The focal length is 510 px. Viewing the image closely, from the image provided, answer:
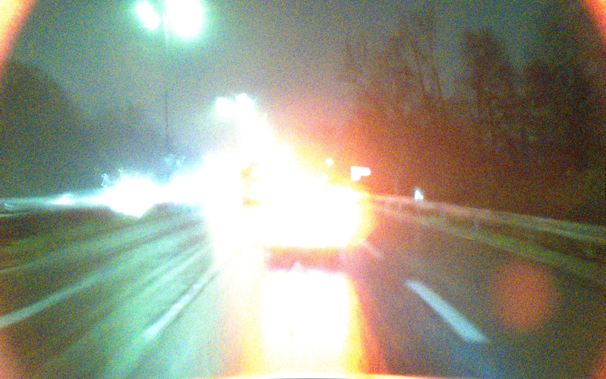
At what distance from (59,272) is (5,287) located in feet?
4.56

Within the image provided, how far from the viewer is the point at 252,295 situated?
7.08 m

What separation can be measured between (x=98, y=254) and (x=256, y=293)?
504cm

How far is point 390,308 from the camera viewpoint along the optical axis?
6.51m

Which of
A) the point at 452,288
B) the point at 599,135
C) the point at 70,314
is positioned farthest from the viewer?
the point at 599,135

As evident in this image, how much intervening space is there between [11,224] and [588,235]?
12123 millimetres

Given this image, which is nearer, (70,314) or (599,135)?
(70,314)

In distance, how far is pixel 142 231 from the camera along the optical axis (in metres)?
15.4

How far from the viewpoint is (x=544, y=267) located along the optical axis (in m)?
9.86

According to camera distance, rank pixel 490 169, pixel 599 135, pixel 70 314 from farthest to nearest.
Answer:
pixel 490 169 > pixel 599 135 > pixel 70 314

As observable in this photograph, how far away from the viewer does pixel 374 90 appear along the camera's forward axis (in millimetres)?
35343

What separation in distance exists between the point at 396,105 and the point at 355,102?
211 inches

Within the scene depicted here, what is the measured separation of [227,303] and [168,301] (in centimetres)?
75

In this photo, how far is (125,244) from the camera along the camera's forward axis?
1239 centimetres

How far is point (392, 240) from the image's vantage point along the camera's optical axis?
1417cm

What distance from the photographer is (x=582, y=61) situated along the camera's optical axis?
11143mm

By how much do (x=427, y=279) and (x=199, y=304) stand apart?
375 centimetres

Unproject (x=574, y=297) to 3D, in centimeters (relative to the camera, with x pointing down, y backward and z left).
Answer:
(150, -719, -376)

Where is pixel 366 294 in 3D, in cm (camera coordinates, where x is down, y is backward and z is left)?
(146, -723, -83)

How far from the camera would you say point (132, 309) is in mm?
6133

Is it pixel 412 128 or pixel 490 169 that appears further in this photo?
pixel 412 128

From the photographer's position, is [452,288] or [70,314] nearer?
[70,314]

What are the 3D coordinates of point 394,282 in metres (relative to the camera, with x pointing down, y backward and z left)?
(1.47, -8.15, -1.38)
